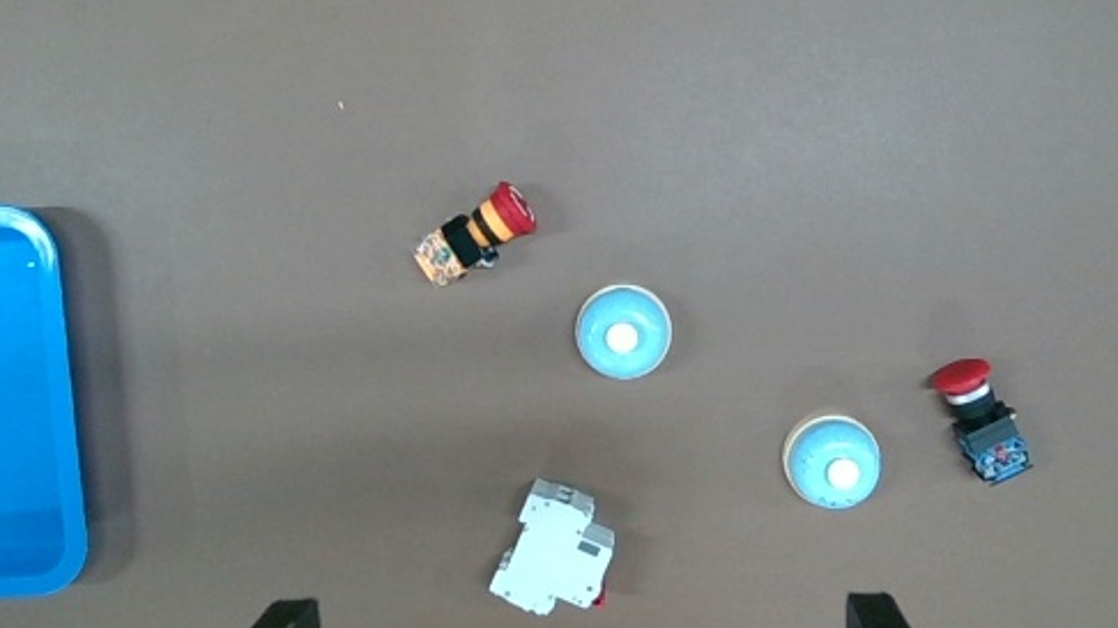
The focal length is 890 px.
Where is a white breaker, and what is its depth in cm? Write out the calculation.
Pixel: (557, 560)
Opposite edges: (535, 614), (585, 495)
Apparent span = sqrt((585 - 535)^2 + (614 - 495)^2) = 129 px
Actual span: about 8.4 cm
Depth = focal length * actual span / apparent span = 890 * 8.4 / 129 = 58.0 cm
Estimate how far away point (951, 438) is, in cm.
60.9
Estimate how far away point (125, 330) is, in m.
0.610
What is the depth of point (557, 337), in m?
0.607
